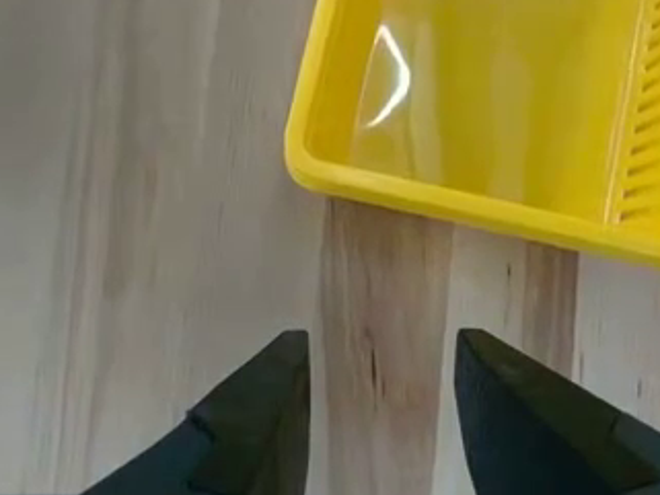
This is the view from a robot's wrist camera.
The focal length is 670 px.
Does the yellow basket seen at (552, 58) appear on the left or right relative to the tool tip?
right
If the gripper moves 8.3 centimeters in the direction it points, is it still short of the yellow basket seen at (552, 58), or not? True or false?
true
